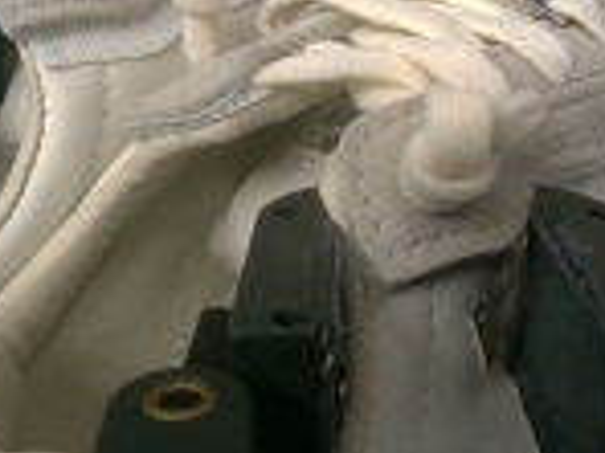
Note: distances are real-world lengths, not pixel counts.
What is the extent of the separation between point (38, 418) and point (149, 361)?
0.02 m

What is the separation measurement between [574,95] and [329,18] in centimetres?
2.9

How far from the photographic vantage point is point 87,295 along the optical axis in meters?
0.11

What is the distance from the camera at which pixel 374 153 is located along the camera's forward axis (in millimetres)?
92

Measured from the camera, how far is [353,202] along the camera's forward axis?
9.0 centimetres

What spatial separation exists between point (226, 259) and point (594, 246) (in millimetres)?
47

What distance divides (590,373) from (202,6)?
6.9 centimetres

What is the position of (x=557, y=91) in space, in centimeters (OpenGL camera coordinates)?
(2.8, 1.5, -9.6)

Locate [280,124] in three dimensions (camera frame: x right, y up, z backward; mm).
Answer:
(-2, 12, -105)

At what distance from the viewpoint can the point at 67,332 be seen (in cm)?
11.0

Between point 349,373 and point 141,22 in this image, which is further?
point 141,22

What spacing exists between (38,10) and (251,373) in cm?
6.5

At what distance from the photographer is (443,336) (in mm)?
89

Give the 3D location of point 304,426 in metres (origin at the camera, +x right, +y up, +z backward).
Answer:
(0.000, -0.016, -0.073)

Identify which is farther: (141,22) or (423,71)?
(141,22)

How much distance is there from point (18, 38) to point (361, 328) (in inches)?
2.45

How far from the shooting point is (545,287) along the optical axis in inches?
3.37

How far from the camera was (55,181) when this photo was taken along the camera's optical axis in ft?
0.36

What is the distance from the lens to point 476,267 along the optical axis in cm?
9.1

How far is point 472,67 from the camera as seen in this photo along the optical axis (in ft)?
0.31
